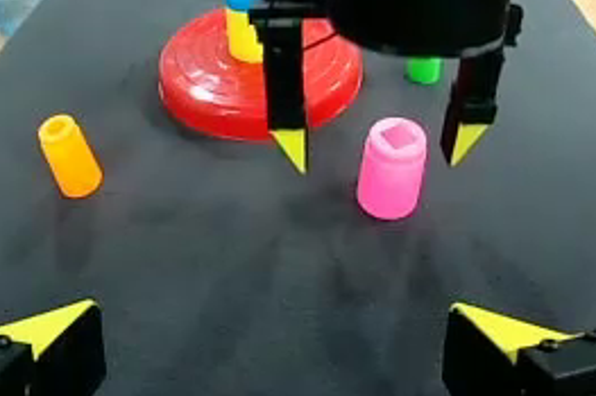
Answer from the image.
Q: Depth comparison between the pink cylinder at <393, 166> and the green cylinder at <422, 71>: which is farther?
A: The green cylinder, I'd say.
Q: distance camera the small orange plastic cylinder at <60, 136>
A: Depth: 29.1 cm.
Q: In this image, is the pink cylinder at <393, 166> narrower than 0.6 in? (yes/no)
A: No
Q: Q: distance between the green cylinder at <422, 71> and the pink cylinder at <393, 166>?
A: It's about 14.9 cm.
